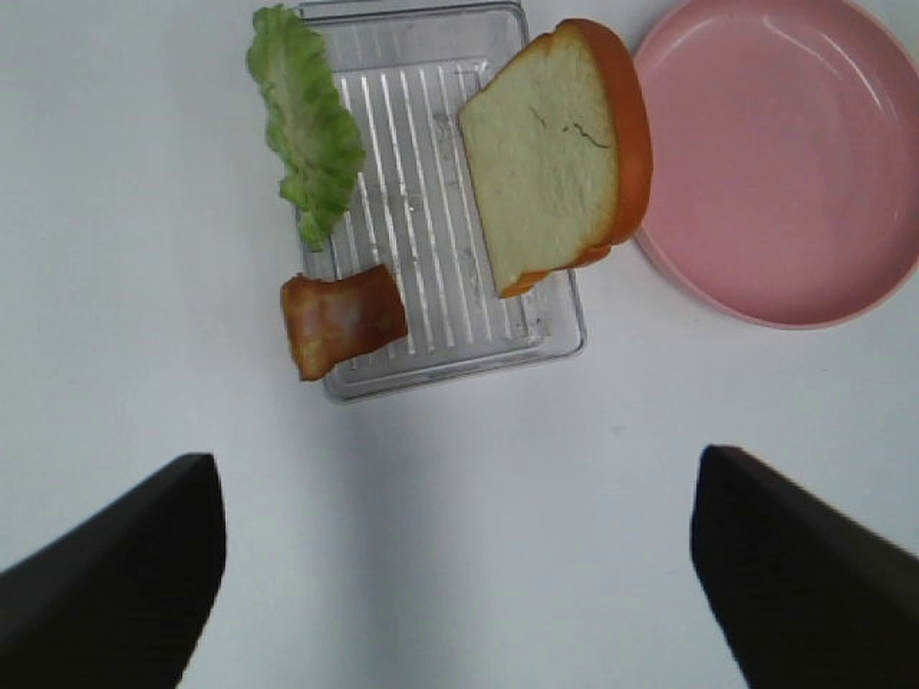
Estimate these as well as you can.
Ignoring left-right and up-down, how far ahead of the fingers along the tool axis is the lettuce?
About 28.6cm.
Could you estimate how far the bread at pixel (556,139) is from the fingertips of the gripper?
About 22.6cm.
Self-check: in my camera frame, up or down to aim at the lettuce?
Up.
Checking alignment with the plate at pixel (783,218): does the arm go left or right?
Right.
